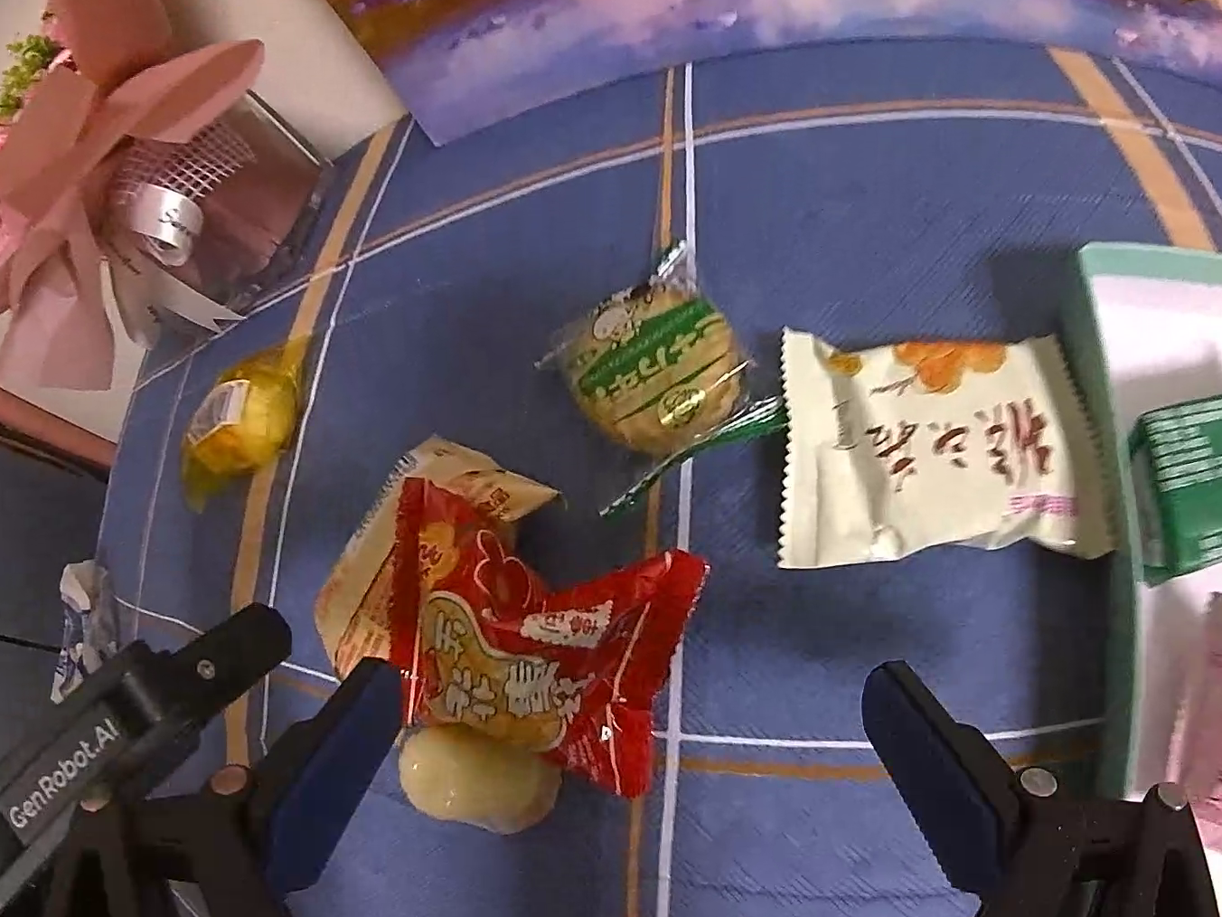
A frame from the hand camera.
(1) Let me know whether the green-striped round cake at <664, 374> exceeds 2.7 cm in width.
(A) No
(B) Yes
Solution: B
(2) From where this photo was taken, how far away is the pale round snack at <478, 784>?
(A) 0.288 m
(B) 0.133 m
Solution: B
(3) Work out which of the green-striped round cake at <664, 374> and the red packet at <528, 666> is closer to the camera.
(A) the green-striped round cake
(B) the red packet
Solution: B
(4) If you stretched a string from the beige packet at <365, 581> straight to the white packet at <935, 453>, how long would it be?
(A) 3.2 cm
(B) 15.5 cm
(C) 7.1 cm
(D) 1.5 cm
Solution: B
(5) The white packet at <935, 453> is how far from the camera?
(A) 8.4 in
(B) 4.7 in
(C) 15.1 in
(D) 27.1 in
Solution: B
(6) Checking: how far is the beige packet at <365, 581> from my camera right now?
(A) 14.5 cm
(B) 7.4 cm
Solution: A
